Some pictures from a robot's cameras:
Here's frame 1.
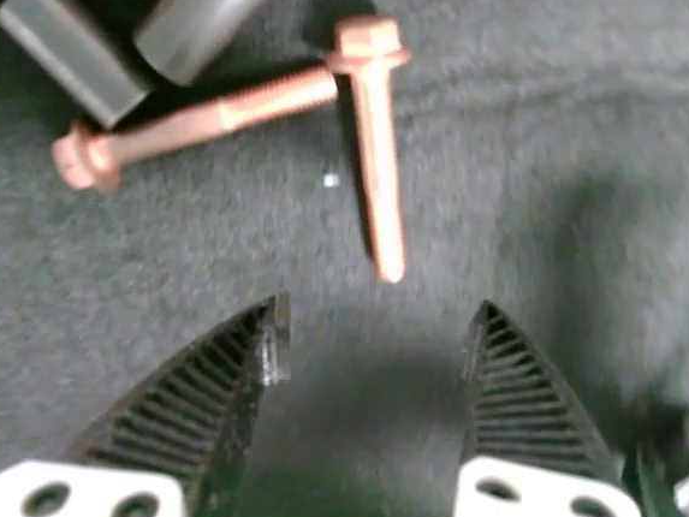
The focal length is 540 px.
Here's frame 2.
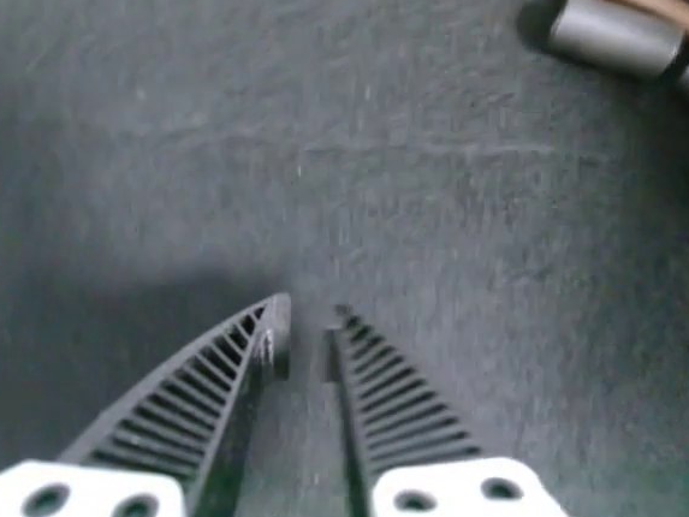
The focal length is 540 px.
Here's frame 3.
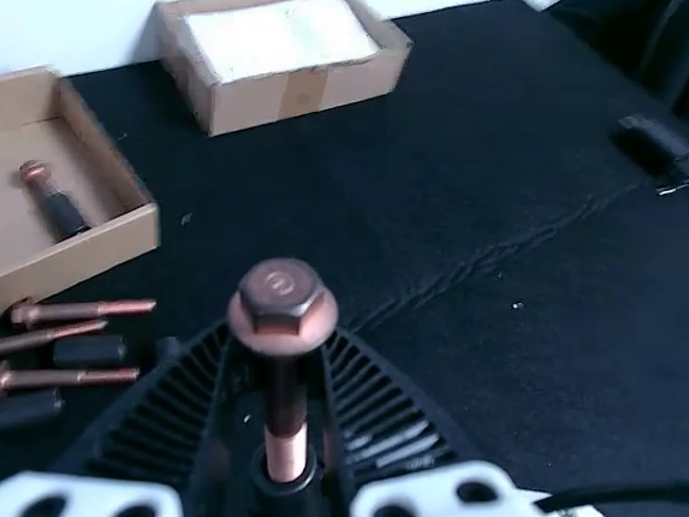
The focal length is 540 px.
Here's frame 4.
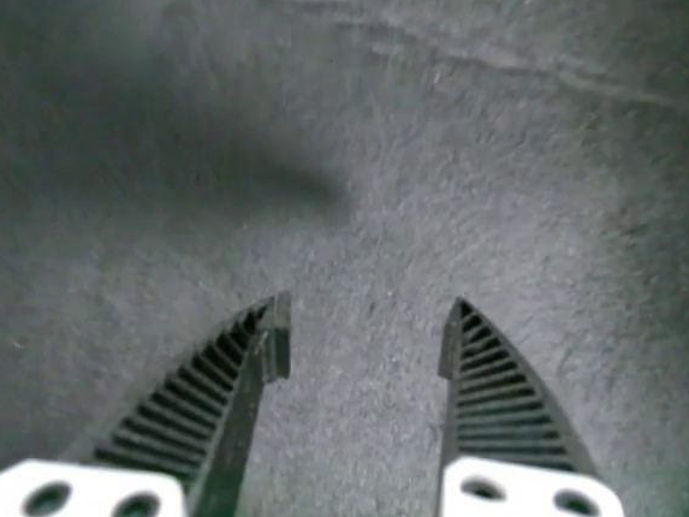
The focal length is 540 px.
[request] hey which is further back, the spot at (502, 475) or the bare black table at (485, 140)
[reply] bare black table at (485, 140)
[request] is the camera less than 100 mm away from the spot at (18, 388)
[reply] no
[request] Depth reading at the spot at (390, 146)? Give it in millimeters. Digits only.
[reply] 161
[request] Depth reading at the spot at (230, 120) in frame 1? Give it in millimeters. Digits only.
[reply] 139
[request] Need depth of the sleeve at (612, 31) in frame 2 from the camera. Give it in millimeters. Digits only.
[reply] 161
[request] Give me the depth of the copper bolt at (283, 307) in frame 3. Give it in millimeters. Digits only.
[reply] 104
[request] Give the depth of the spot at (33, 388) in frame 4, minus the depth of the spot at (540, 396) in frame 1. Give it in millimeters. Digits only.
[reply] 69
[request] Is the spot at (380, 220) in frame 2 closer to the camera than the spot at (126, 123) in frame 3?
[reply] yes
